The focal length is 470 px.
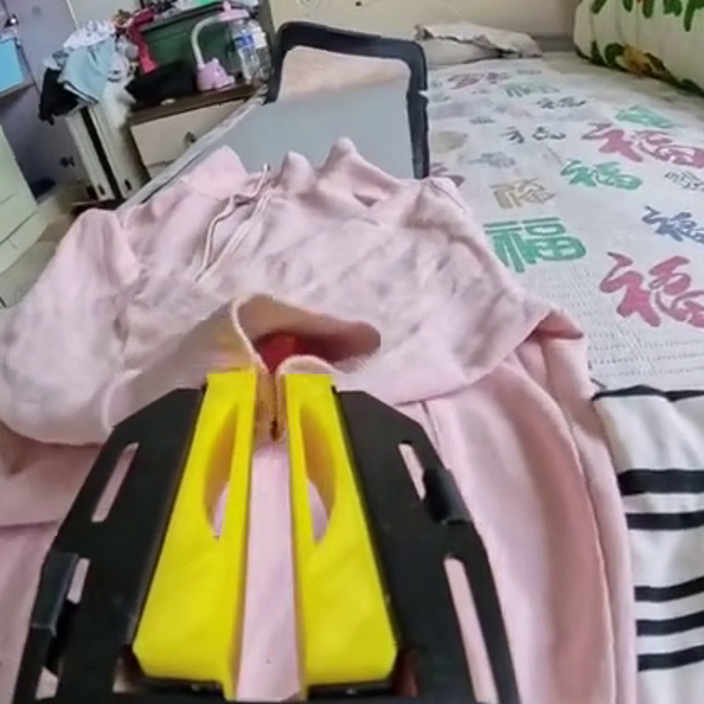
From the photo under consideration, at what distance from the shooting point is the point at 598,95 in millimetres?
1018

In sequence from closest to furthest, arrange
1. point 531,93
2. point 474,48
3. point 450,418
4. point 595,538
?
point 595,538
point 450,418
point 531,93
point 474,48

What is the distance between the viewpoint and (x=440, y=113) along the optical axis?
1.005 meters

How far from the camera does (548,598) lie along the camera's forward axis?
8.39 inches

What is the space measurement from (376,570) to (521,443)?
242 millimetres

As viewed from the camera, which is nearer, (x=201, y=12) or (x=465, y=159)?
(x=465, y=159)

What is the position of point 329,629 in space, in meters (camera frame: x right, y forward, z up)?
(-0.002, 0.060, -0.039)

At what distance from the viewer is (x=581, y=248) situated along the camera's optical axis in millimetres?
469

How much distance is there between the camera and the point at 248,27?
1.717 meters

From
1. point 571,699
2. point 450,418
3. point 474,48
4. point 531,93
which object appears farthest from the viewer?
point 474,48

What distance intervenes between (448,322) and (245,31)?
1.950 m

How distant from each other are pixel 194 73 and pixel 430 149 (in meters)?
1.505

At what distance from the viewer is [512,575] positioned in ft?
0.738

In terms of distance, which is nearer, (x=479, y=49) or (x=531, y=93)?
(x=531, y=93)

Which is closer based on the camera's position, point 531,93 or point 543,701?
point 543,701

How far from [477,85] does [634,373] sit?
1.210 meters

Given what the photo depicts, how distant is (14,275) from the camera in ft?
6.604

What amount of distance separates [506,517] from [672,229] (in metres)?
0.430

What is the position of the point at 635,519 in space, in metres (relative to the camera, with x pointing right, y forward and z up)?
(0.157, 0.225, -0.086)

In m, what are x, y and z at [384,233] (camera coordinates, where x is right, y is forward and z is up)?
(0.037, 0.493, 0.125)

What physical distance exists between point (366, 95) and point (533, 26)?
44.37 inches

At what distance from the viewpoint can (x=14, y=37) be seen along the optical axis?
192.2 centimetres

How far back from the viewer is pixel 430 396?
0.313 m
